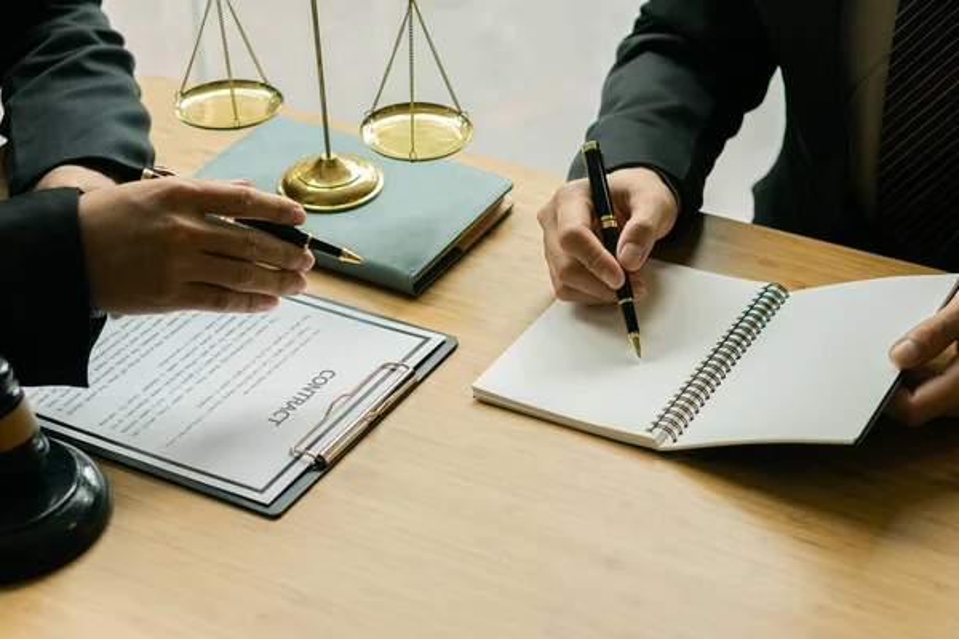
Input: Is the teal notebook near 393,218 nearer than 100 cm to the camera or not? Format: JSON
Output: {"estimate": false}
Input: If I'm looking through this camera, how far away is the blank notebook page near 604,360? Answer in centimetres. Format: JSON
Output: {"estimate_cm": 116.6}
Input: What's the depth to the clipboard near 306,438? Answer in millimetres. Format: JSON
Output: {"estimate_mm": 1102}
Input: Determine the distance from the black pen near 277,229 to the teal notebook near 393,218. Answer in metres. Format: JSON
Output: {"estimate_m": 0.163}
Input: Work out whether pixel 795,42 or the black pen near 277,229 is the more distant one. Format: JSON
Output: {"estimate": "pixel 795,42"}
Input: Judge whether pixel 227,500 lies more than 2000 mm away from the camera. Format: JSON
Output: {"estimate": false}
